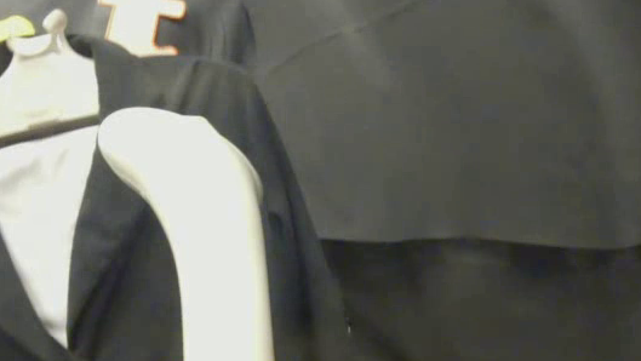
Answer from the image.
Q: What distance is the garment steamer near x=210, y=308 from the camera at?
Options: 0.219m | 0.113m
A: 0.113m
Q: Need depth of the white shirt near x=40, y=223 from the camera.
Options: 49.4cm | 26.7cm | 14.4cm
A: 26.7cm
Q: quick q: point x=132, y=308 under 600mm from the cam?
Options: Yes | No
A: Yes
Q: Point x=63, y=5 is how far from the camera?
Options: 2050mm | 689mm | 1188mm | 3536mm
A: 689mm
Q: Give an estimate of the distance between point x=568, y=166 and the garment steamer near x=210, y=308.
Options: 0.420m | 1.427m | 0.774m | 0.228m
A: 0.420m
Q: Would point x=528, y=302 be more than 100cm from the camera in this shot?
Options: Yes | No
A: No
